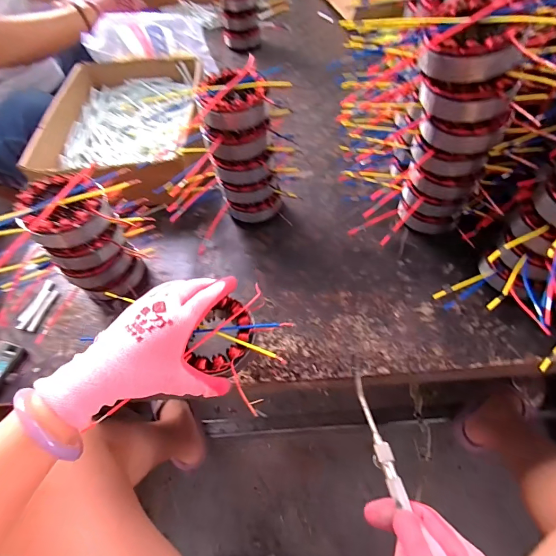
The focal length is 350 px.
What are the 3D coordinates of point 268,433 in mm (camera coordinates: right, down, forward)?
(-20, 336, 747)

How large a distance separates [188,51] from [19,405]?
66.6cm

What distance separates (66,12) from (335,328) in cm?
83.9

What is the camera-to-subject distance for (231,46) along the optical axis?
85.2 cm

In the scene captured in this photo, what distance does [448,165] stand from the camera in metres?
0.41

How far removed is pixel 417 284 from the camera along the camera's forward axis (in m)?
0.47

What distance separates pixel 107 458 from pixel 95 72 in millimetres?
677

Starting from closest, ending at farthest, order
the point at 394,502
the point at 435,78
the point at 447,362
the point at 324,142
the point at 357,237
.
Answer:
1. the point at 394,502
2. the point at 435,78
3. the point at 447,362
4. the point at 357,237
5. the point at 324,142

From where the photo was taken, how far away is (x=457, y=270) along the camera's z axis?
18.56 inches

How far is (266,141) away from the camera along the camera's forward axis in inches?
17.49

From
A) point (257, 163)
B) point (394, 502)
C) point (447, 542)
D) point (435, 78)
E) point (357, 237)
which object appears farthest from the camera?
point (357, 237)

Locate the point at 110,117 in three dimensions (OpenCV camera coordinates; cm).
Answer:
(-30.9, -29.7, 63.8)

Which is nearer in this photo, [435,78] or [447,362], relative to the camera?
[435,78]

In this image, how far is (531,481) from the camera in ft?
1.46

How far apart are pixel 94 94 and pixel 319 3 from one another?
676mm

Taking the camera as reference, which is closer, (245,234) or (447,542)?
(447,542)

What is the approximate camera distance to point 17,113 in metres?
0.65

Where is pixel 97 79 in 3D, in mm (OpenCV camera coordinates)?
(-352, -388, 675)

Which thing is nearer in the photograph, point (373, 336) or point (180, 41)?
point (373, 336)

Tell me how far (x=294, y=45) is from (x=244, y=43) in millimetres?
123

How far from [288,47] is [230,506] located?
110.3cm

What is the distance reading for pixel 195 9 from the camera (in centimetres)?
92.4

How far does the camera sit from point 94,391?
0.27m
